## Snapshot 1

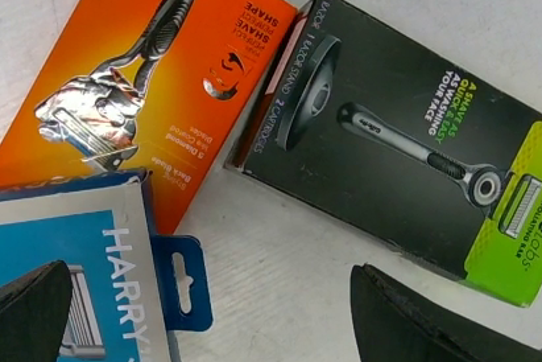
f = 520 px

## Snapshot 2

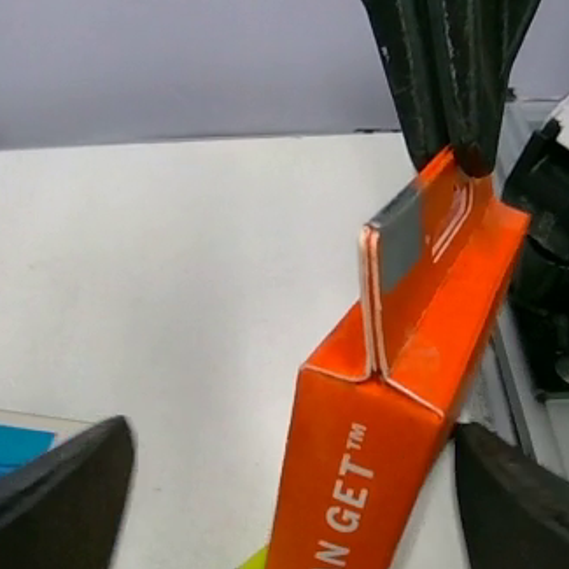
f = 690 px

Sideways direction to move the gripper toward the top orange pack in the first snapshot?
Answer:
Left.
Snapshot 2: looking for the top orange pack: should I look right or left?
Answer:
Right.
